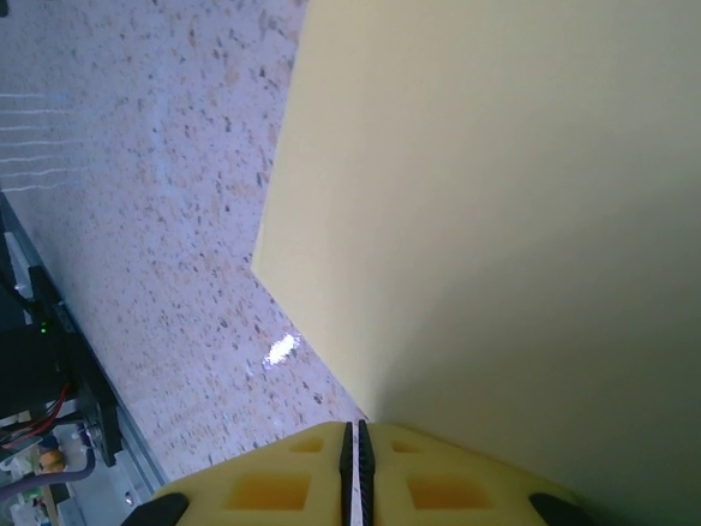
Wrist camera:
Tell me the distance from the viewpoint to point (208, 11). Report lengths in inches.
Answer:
4 inches
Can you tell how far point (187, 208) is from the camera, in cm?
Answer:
14 centimeters
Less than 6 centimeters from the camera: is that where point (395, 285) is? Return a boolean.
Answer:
false
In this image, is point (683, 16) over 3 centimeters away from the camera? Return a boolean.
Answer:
true
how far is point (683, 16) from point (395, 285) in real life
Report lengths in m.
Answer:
0.05 meters
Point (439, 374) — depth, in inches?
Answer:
3 inches
